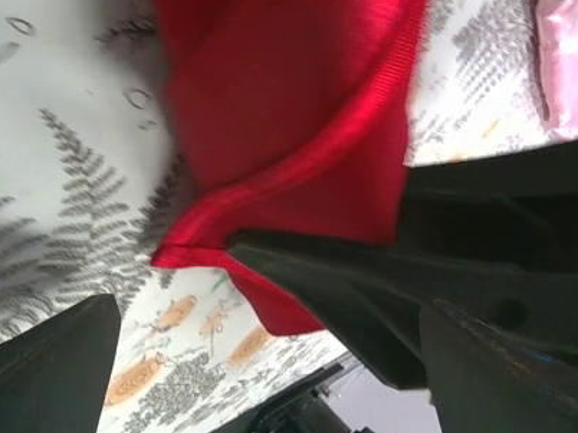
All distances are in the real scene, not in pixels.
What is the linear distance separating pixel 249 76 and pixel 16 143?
4.7cm

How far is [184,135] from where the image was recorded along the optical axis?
132mm

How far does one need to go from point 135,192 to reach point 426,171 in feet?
0.275

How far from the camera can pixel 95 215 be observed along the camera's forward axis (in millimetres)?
140

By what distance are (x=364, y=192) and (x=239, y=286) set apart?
0.333ft

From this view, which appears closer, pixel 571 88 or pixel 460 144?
pixel 460 144

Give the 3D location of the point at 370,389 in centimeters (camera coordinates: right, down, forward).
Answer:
(12.4, 26.4, 85.5)

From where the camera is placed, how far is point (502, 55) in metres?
0.309

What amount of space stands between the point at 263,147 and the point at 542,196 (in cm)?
8.3

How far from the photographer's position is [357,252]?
0.156 meters

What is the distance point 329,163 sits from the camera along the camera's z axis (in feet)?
0.391

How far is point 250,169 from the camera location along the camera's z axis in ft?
0.411

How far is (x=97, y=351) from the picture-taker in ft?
0.429

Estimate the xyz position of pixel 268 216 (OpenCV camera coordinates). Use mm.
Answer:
(-6, 0, 157)

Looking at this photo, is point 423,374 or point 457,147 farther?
point 457,147

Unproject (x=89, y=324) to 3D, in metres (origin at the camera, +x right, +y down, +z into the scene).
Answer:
(-0.045, 0.024, 0.125)

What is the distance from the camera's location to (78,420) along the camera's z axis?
4.61 inches

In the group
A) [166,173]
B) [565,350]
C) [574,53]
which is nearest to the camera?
[565,350]

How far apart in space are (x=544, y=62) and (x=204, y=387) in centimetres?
27.7

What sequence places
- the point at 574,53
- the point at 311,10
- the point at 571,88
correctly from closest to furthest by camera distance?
1. the point at 311,10
2. the point at 574,53
3. the point at 571,88

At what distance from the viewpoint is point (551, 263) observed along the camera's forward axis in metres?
0.166

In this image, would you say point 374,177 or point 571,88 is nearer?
point 374,177

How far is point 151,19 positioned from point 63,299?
83mm
